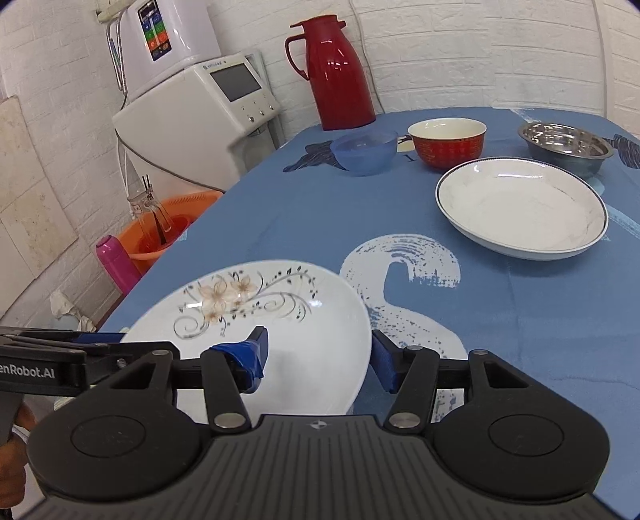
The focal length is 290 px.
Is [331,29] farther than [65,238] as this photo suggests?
No

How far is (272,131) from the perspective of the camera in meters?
0.852

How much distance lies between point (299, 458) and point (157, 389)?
0.044 meters

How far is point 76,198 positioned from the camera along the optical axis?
68.6 cm

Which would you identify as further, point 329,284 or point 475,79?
point 475,79

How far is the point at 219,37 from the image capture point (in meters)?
0.682

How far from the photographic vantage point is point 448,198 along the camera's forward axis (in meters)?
0.271

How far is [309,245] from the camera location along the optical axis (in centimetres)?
31.0

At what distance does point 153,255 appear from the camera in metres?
0.583

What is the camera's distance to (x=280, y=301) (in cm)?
19.6

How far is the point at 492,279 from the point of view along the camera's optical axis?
0.205 meters

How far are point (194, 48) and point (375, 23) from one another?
0.457 m

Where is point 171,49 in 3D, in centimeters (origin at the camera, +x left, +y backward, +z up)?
(37.0, -54.0, 52.9)

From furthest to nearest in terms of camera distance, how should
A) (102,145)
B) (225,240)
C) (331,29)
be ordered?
1. (102,145)
2. (331,29)
3. (225,240)

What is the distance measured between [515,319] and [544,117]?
0.615 metres

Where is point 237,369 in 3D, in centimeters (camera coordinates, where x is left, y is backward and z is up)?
(2.9, -9.7, -3.8)

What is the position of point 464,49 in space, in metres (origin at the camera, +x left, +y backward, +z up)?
(-0.359, -0.535, 0.525)

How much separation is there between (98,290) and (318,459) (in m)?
1.014

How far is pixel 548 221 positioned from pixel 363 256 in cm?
18.7

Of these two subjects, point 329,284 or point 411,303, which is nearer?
point 329,284

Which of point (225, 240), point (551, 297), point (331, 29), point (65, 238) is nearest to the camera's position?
point (551, 297)

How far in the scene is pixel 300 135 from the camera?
2.382ft

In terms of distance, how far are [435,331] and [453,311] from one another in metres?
0.022
